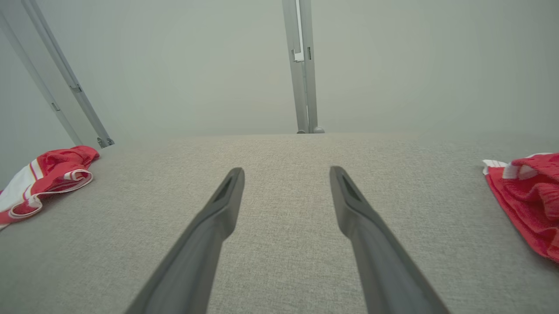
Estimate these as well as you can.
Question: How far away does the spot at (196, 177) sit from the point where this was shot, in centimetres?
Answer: 34.3 centimetres

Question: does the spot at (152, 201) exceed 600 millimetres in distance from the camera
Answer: nope

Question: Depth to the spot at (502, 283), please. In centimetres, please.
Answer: 16.1 centimetres

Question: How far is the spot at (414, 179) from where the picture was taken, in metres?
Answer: 0.272 metres

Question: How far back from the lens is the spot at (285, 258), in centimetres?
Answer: 20.4 centimetres

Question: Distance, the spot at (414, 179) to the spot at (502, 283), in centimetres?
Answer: 13.2 centimetres

